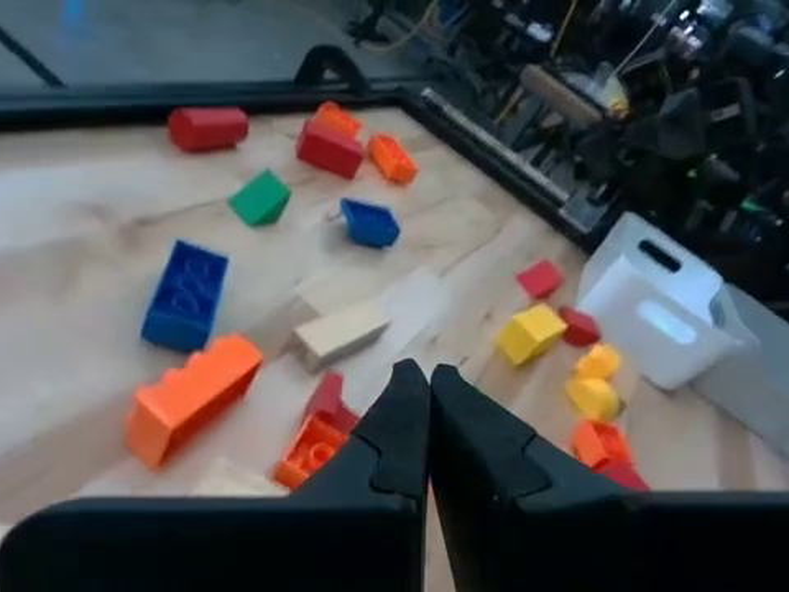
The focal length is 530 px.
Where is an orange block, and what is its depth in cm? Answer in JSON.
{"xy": [193, 395], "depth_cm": 22.7}
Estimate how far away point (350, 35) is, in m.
4.38
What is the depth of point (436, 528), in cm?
27.5
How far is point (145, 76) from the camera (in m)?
2.30
